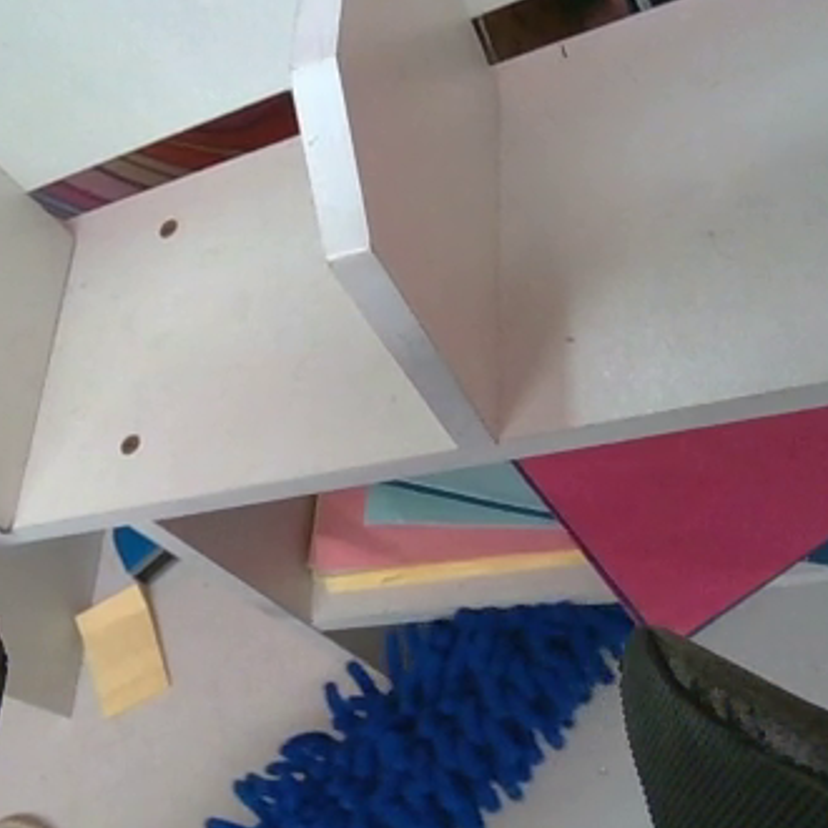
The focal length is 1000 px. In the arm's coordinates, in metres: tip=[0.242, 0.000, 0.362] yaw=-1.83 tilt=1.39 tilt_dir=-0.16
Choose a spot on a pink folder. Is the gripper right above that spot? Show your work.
Pink folder: at (688, 520)
Going straight down, the gripper lands at: (533, 794)
Offset right in the image ≈ 0.035 m
Offset up in the image ≈ 0.117 m
Image right, in the arm's axes = (cos(yaw), sin(yaw)) = (cos(-1.83), sin(-1.83)) = (-0.256, -0.967)
Image up, in the arm's axes = (-sin(yaw), cos(yaw)) = (0.967, -0.256)
Move = offset right × image right + offset up × image up = 0.035 × (-0.256, -0.967) + 0.117 × (0.967, -0.256) = (0.104, -0.064) m
Target = tip + move = (0.242, 0.000) + (0.104, -0.064) = (0.346, -0.064) m
Length of the move = √(0.104² + (-0.064)²) = 0.122 m
Lined up (within 0.02 m)? 0.122 ≥ 0.02, so no
